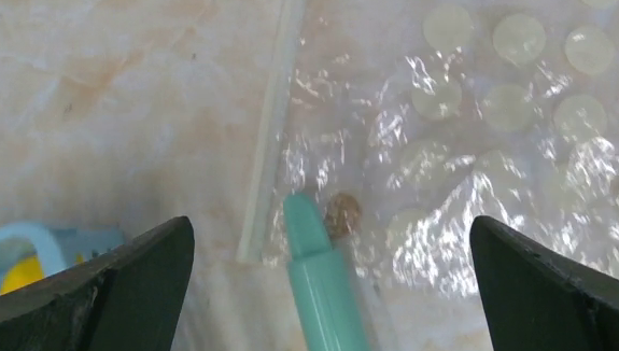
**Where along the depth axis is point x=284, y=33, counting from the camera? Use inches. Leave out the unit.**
11.3

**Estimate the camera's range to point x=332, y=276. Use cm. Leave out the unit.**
25.1

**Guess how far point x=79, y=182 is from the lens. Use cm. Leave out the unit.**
30.2

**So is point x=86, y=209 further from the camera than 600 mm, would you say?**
No

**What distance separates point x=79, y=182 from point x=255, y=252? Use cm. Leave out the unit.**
12.1

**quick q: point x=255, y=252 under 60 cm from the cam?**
Yes

